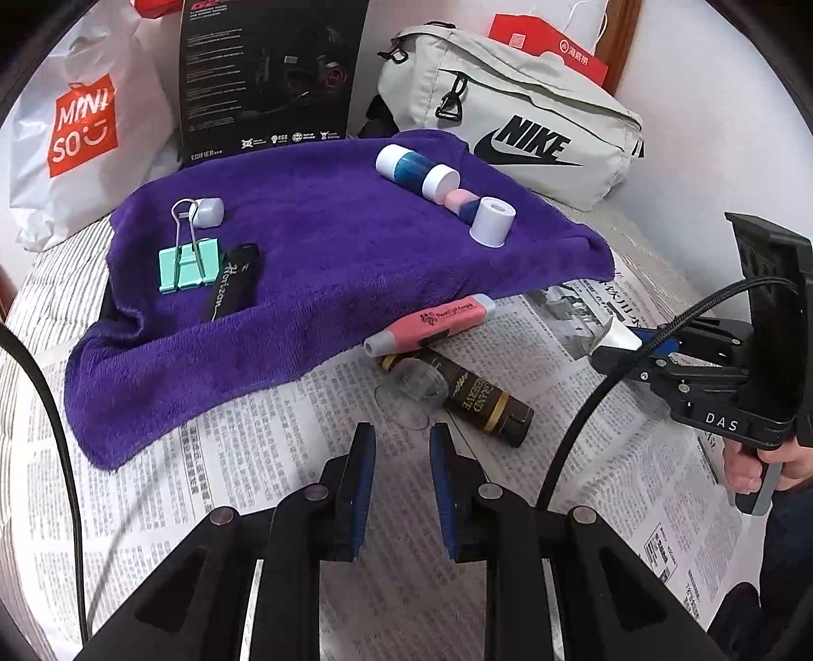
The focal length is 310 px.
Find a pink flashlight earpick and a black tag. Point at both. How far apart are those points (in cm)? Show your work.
Pink flashlight earpick: pixel (432, 326), depth ≈ 14.8 cm
Black tag: pixel (229, 285), depth ≈ 14.5 cm
Gap across the image ≈ 10.8 cm
Depth gap = 14.8 - 14.5 = 0.3 cm
Distance = √(gap across the image² + depth gap²) = √(10.8² + 0.3²) = 10.8 cm
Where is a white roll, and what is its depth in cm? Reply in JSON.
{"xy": [492, 221], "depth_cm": 21.2}
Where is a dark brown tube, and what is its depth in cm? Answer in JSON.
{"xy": [478, 399], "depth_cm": 13.8}
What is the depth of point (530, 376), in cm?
16.4
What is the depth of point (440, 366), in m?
0.146
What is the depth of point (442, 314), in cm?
15.5
